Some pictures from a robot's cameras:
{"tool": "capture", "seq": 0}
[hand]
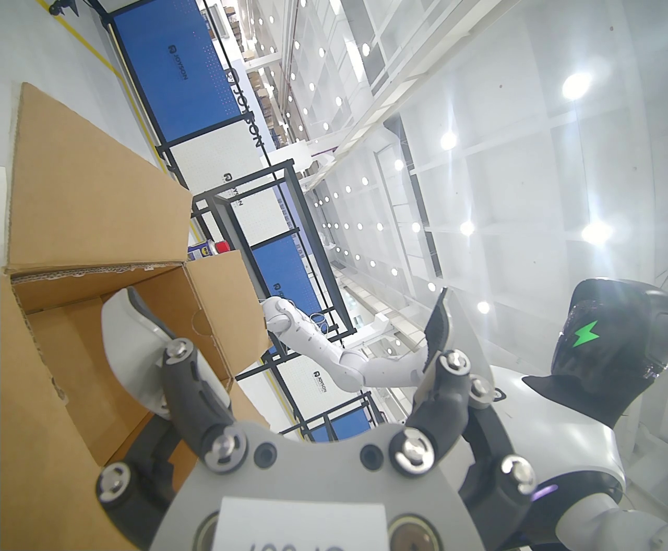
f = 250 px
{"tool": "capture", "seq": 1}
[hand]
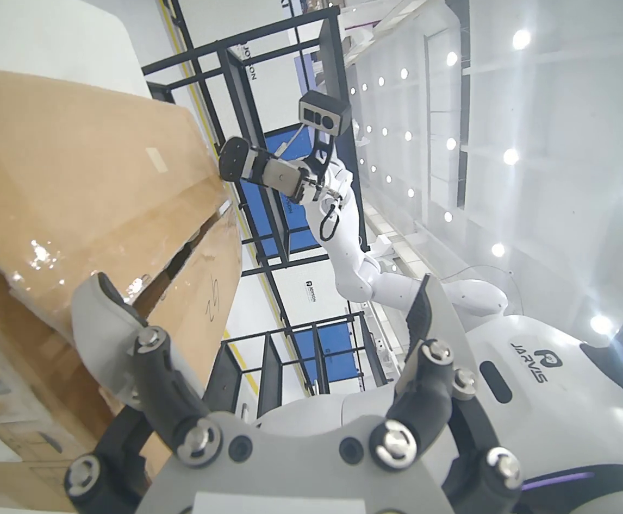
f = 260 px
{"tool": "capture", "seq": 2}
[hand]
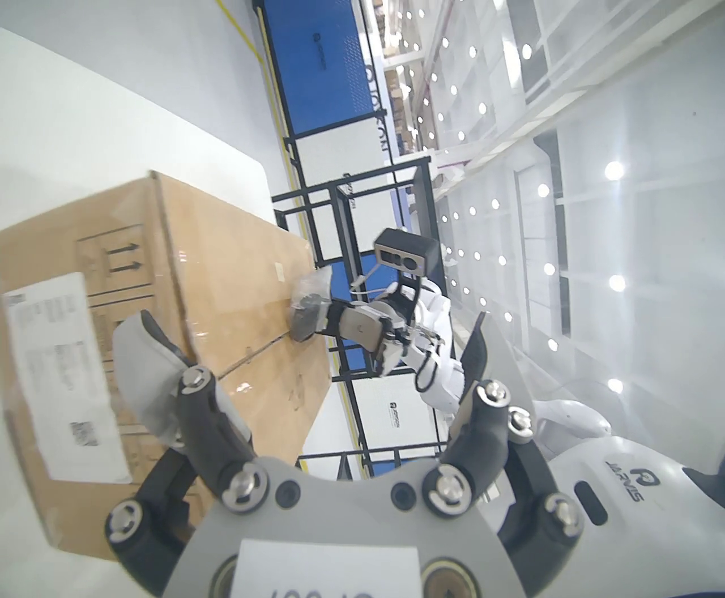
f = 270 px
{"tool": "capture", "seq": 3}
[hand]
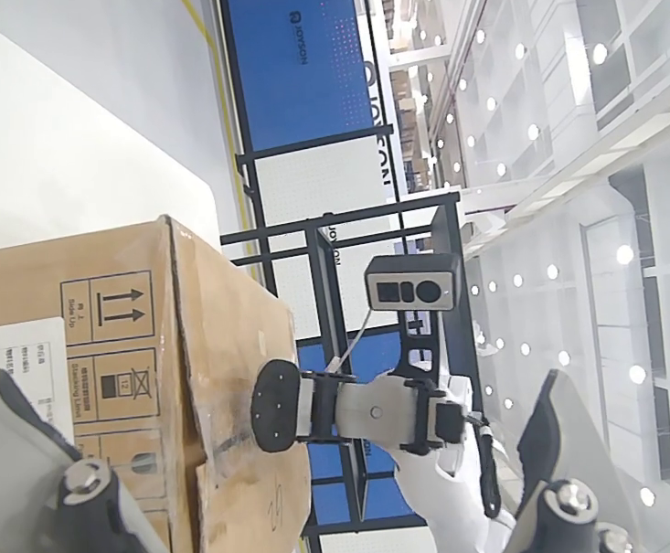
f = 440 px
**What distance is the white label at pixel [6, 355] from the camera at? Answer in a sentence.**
The depth at the white label at pixel [6, 355] is 0.21 m.

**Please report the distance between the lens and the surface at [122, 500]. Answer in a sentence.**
By my estimate, the surface at [122, 500] is 0.07 m from the camera.

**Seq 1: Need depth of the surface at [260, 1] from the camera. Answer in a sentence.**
The image puts the surface at [260, 1] at a depth of 2.20 m.

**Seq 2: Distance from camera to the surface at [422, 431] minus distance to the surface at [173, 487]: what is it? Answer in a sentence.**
The depth of the surface at [422, 431] minus the depth of the surface at [173, 487] comes out to 3.17 m.

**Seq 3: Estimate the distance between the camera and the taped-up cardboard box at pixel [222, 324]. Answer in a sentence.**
The taped-up cardboard box at pixel [222, 324] sits 0.25 m from the camera.

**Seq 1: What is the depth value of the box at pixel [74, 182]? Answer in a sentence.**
Looking through the camera, the box at pixel [74, 182] is about 0.12 m away.

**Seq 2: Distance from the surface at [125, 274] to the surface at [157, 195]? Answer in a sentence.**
The Euclidean distance from the surface at [157, 195] to the surface at [125, 274] measures 0.05 m.

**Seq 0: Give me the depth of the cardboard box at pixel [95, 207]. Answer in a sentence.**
The depth at the cardboard box at pixel [95, 207] is 0.20 m.

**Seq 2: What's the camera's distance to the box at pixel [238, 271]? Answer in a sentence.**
The estimated depth of the box at pixel [238, 271] from the camera is 0.22 m.

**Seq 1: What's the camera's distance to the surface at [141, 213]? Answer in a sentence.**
The surface at [141, 213] lies at roughly 0.17 m from the camera.

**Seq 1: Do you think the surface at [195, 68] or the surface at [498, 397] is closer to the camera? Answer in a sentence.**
The surface at [195, 68] and the surface at [498, 397] differ in depth, and the closer of them is the surface at [498, 397].

